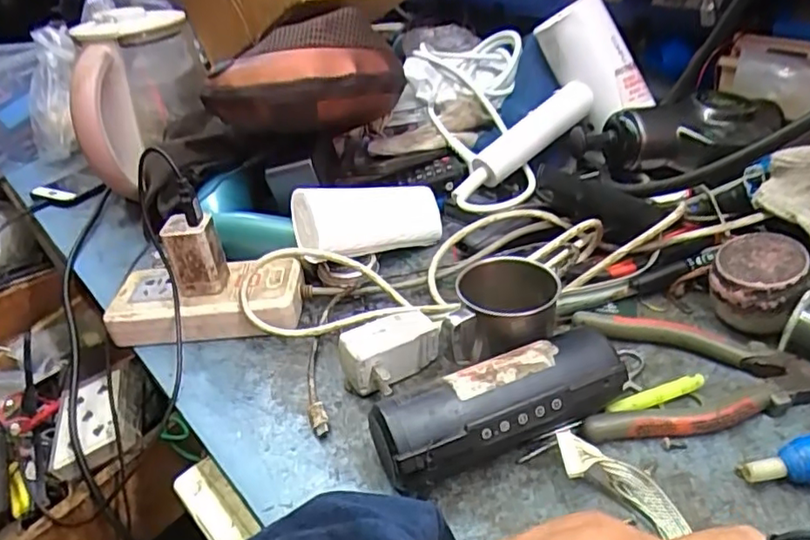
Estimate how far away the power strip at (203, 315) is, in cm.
48.6
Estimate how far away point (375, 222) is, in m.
0.500
